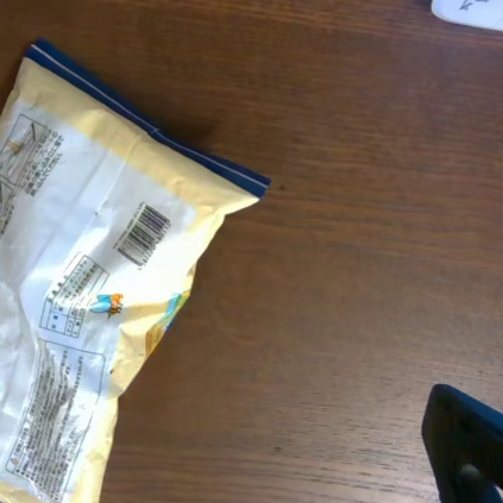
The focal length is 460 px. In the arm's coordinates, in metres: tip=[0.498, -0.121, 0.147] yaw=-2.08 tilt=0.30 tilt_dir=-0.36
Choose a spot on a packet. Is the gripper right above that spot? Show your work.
Packet: pixel (99, 201)
Going straight down, the gripper lands at: (217, 270)
Offset right in the image ~ -0.052 m
Offset up in the image ~ 0.038 m
Image right, in the arm's axes = (cos(yaw), sin(yaw)) = (cos(-2.08), sin(-2.08)) = (-0.487, -0.873)
Image up, in the arm's axes = (-sin(yaw), cos(yaw)) = (0.873, -0.487)
Move = offset right * image right + offset up * image up = -0.052 * (-0.487, -0.873) + 0.038 * (0.873, -0.487) = (0.058, 0.027) m
Goal = tip + move = (0.498, -0.121) + (0.058, 0.027) = (0.556, -0.094) m
Distance to move = sqrt(0.058**2 + 0.027**2) = 0.064 m
Lined up (within 0.02 m)? 0.064 >= 0.02, so no
